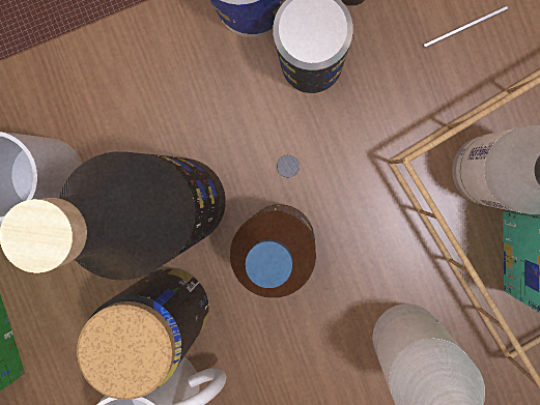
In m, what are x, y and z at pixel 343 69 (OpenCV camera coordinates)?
(0.064, -0.115, 0.545)

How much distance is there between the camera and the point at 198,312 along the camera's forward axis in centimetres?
50.8

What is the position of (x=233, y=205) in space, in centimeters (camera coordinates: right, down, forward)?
(-3.2, 0.3, 55.7)

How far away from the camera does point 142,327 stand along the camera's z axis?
1.371 ft

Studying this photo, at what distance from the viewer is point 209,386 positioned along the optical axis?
18.93 inches

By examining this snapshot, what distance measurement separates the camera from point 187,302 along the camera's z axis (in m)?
0.487

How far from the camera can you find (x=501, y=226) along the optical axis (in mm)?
544

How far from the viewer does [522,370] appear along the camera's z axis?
50.6 centimetres

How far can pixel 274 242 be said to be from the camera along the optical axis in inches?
15.87

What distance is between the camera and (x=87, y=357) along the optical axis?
42.1cm
